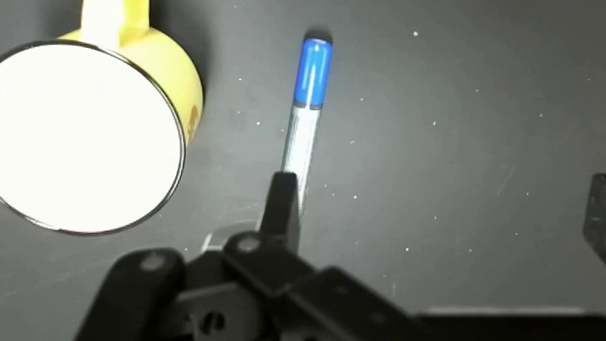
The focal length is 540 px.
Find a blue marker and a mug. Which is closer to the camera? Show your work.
Blue marker: at (318, 45), depth: about 31.5 cm
Mug: at (83, 107), depth: about 24.1 cm
Depths: 24.1 < 31.5
Closer: mug
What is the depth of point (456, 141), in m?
0.35
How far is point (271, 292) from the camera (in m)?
0.10
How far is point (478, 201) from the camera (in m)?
0.37
